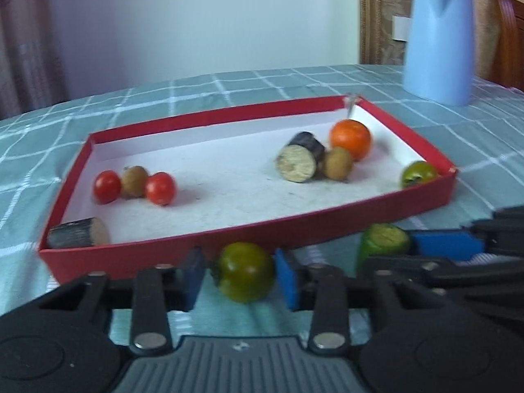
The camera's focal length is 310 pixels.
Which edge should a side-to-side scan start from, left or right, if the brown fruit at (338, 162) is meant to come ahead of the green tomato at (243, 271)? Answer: right
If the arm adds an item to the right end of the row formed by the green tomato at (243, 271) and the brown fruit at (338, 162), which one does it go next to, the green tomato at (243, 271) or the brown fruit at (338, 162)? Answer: the brown fruit
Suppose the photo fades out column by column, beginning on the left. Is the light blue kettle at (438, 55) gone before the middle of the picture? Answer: no
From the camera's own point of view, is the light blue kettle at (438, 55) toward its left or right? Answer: right
